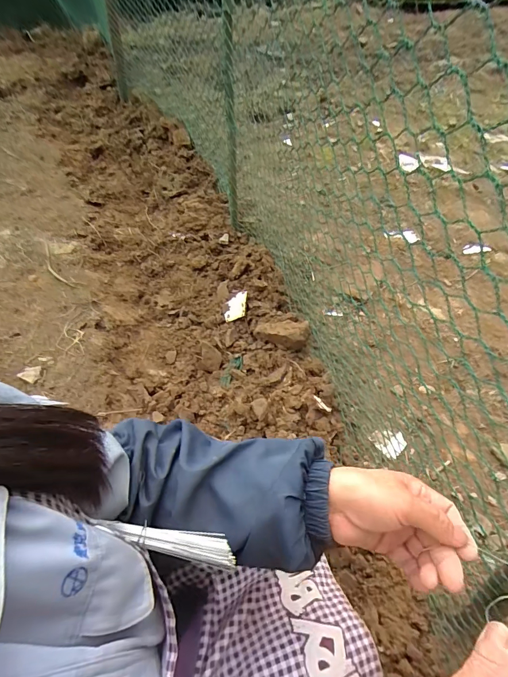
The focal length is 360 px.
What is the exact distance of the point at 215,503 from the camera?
31.1cm

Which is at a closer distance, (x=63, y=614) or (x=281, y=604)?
(x=63, y=614)

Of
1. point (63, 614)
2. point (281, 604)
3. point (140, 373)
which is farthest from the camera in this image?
point (140, 373)

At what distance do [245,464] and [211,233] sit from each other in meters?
0.879

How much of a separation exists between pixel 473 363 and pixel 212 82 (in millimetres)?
1292

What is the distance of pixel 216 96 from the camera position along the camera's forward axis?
1403 mm

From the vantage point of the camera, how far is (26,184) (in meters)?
1.330

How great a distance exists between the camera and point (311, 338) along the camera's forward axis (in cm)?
86.8

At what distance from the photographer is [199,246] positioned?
1.068 m

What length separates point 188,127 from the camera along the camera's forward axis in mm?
1393

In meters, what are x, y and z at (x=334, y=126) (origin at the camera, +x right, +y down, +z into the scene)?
(0.333, -0.882, 1.487)

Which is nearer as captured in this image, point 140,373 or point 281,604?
point 281,604

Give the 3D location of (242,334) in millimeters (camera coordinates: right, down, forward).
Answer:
(-28, -11, 882)

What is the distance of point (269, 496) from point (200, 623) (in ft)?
0.568

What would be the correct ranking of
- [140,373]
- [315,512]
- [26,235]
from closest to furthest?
[315,512] → [140,373] → [26,235]

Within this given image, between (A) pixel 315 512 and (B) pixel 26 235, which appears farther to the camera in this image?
(B) pixel 26 235

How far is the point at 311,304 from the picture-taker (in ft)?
3.118

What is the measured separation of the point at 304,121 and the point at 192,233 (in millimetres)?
941

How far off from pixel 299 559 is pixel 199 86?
1691 mm

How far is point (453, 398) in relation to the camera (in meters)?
0.770

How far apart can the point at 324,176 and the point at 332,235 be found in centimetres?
39.6

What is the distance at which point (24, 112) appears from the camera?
1.709m

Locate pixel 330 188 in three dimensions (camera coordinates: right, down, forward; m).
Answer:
(0.279, -0.544, 1.301)
